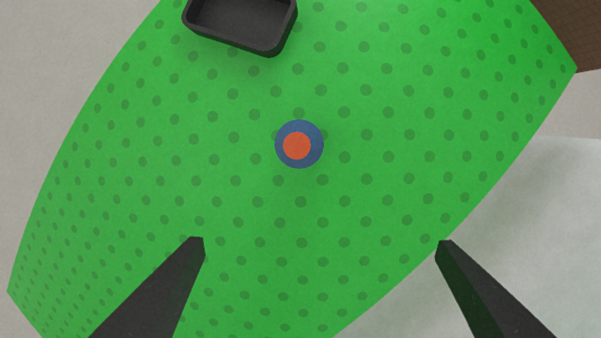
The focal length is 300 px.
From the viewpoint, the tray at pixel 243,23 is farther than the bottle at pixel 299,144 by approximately 11.2 centimeters.
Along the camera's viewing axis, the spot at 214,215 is 49.0 centimeters out.
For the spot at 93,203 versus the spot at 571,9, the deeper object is the spot at 93,203.
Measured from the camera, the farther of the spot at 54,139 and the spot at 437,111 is the spot at 54,139.
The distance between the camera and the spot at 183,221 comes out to 49.5 centimeters.
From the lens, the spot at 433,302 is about 66.7 centimeters away.
